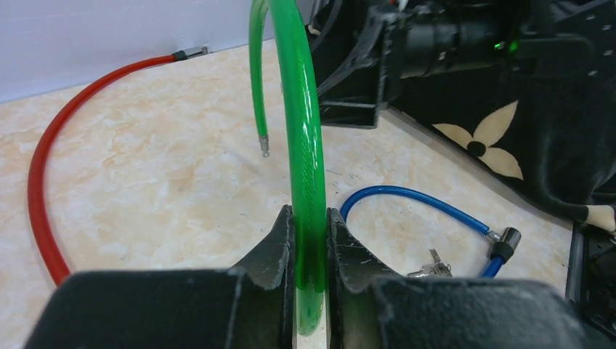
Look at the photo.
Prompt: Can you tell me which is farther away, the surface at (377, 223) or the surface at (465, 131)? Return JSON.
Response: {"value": "surface at (465, 131)"}

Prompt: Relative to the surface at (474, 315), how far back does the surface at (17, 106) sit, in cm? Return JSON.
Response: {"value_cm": 38.1}

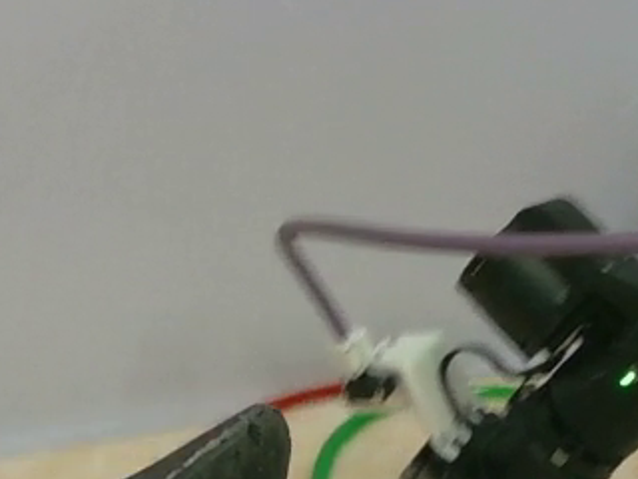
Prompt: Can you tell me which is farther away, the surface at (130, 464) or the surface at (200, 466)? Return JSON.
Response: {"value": "surface at (130, 464)"}

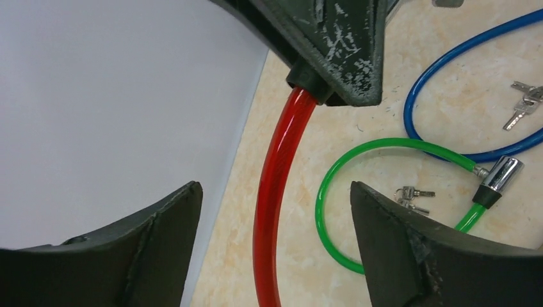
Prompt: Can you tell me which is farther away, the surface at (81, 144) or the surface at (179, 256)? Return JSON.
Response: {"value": "surface at (81, 144)"}

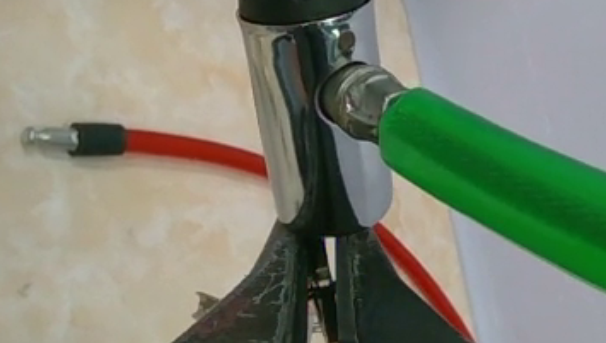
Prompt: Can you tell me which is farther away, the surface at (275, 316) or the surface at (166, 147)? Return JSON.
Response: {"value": "surface at (166, 147)"}

